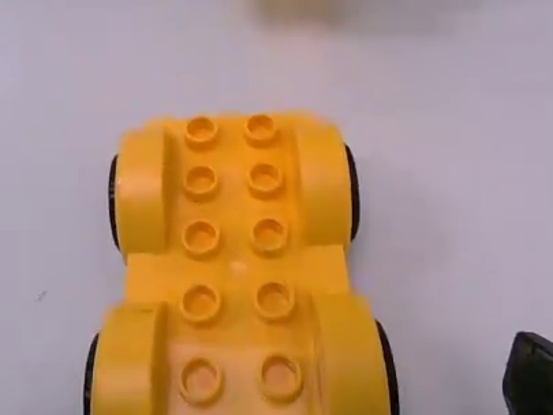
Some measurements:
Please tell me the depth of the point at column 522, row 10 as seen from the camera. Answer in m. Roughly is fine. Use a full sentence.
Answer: Looking through the camera, the point at column 522, row 10 is about 0.20 metres away.
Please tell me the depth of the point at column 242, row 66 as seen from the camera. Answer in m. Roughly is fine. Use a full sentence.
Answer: Looking through the camera, the point at column 242, row 66 is about 0.19 metres away.
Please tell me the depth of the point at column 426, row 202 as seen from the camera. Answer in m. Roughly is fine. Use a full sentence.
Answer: Looking through the camera, the point at column 426, row 202 is about 0.16 metres away.
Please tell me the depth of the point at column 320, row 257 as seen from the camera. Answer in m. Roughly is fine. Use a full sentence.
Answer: Looking through the camera, the point at column 320, row 257 is about 0.13 metres away.
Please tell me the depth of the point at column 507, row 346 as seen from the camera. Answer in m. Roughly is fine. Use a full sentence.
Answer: Looking through the camera, the point at column 507, row 346 is about 0.14 metres away.
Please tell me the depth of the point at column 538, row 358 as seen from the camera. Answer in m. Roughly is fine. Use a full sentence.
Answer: Looking through the camera, the point at column 538, row 358 is about 0.09 metres away.
